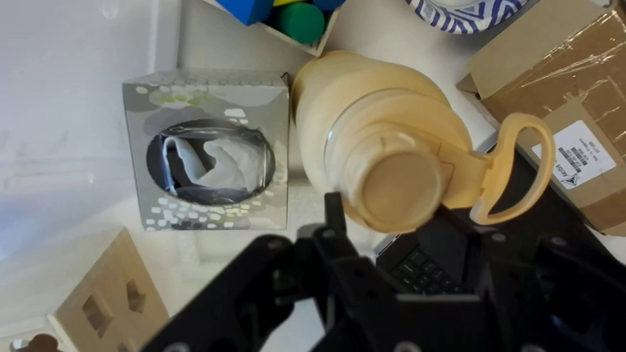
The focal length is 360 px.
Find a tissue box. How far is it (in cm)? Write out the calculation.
Pixel: (207, 115)
Endpoints: (131, 150), (286, 148)
Apparent size = √((286 - 131)² + (150 - 148)²) = 155 px
True size ≈ 11.0 cm
Distance from the camera = focal length × true size / apparent size = 360 × 11.0 / 155 = 25.5 cm
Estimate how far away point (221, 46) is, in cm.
34.7
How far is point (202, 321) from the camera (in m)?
0.086
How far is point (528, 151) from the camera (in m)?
0.378
